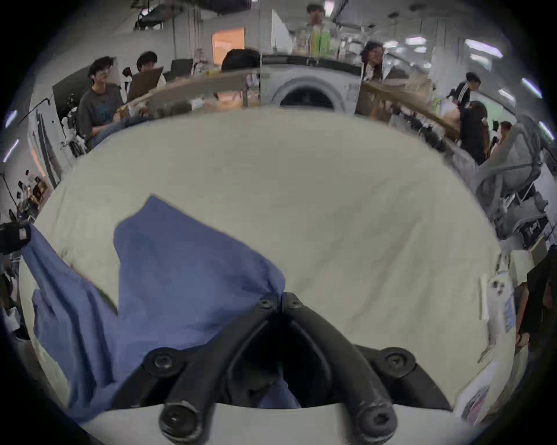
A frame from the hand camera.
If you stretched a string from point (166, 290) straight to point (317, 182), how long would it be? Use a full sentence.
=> In the real scene, point (166, 290) and point (317, 182) are separated by 0.237 m, point to point.
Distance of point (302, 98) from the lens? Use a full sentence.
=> In camera coordinates, point (302, 98) has a depth of 0.809 m.
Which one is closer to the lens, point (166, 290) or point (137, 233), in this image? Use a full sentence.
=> In the depth comparison of point (166, 290) and point (137, 233), the closer one is point (166, 290).
